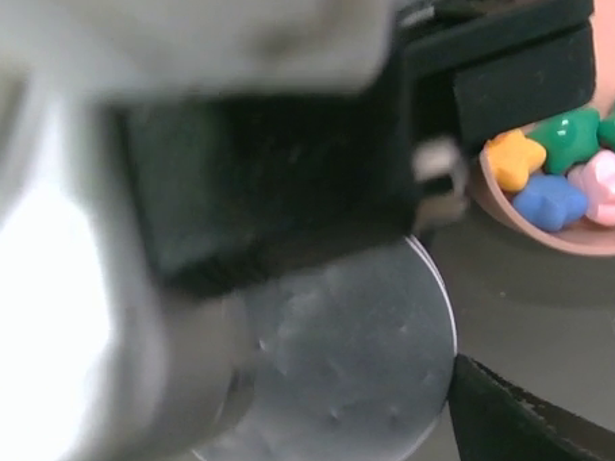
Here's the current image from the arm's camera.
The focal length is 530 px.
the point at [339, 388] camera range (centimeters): 13.6
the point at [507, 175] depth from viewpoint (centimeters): 17.1
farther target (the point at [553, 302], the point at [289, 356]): point at [553, 302]
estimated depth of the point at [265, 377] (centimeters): 13.6
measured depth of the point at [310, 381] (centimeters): 13.6
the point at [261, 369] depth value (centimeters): 13.5
